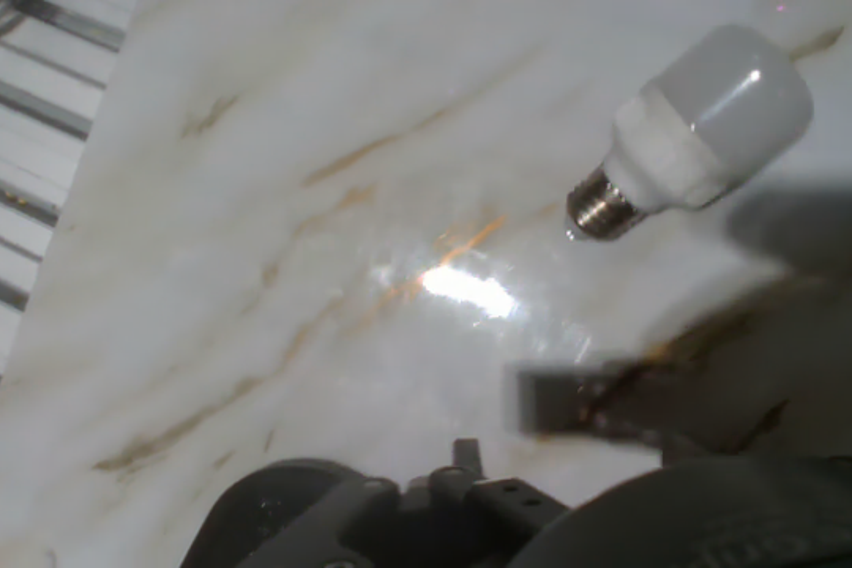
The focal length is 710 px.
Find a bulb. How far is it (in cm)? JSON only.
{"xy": [717, 115], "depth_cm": 28.5}
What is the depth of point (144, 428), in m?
0.338
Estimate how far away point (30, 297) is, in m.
0.348
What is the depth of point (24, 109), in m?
0.346
